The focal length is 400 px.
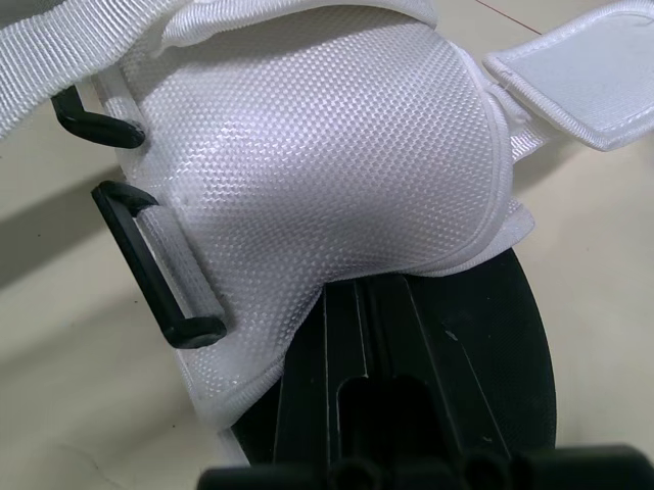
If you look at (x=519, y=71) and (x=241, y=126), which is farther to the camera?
(x=519, y=71)

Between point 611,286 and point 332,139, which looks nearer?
point 332,139

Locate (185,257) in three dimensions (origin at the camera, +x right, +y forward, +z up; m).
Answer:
(-0.028, 0.078, -0.002)

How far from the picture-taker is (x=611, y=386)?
0.11 meters

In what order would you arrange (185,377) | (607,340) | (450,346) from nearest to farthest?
(450,346), (185,377), (607,340)

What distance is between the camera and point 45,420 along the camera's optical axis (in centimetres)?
9.1

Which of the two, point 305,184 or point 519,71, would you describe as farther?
point 519,71

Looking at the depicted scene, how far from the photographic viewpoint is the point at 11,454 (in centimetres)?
8.7

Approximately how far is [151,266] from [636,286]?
0.501 feet

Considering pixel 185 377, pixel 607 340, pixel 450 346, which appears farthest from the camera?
pixel 607 340

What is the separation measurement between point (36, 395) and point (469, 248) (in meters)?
0.11

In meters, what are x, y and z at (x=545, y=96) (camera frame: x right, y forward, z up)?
(0.055, 0.100, 0.038)

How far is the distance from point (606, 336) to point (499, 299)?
0.141 feet

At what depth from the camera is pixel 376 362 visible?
6.3 cm

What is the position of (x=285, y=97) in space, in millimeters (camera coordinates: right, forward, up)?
(-9, 82, 31)

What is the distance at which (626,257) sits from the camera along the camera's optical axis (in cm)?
14.4

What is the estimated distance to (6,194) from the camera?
12.4cm

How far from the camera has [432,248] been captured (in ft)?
0.28

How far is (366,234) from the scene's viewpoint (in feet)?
0.27

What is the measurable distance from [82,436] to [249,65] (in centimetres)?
9.1

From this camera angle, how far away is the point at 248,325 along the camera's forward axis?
0.266ft

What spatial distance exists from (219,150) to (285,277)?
1.15 inches
